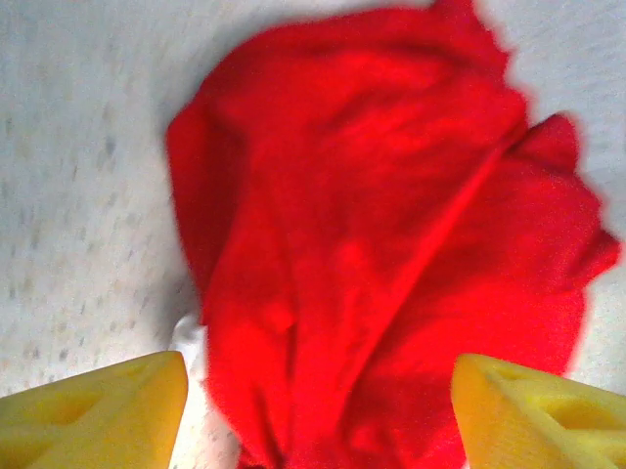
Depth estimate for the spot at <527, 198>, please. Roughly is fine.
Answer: 19 cm
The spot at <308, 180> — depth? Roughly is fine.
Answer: 17 cm
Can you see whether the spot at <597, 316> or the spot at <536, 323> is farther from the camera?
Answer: the spot at <597, 316>
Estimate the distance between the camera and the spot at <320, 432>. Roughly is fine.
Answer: 17 cm
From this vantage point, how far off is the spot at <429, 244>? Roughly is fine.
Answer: 18 cm
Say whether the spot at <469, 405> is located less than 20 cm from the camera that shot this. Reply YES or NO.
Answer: YES
